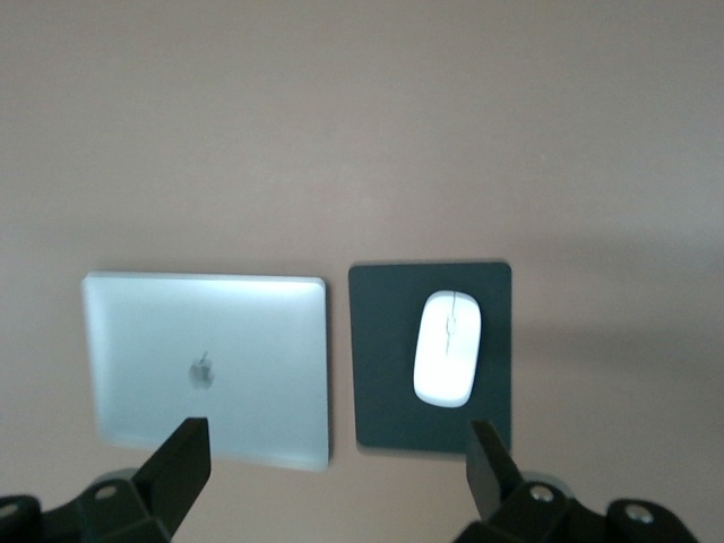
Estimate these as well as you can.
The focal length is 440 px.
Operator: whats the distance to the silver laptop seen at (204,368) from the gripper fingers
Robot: 0.383 m, roughly.
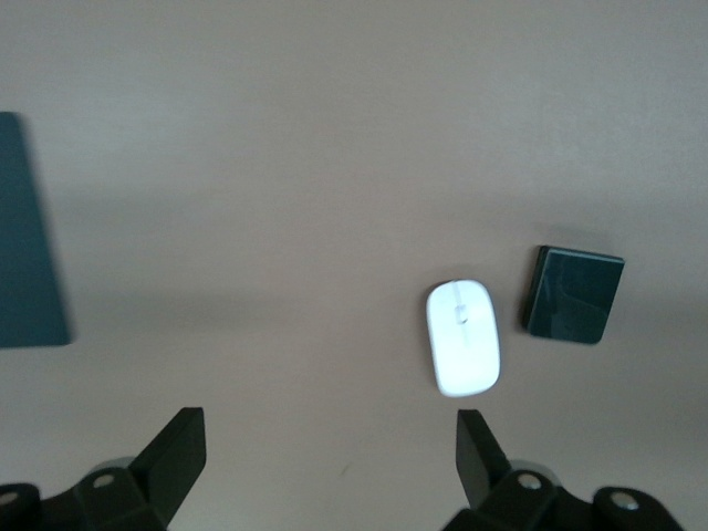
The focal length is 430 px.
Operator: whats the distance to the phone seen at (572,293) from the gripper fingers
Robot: 0.299 m, roughly.
